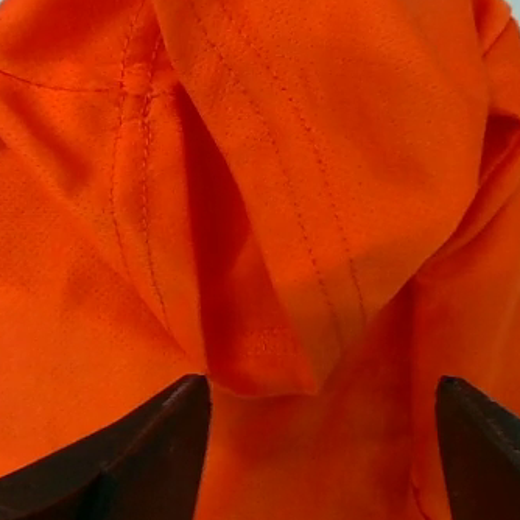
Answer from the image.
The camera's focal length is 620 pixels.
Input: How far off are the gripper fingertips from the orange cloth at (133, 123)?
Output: ~3.1 in
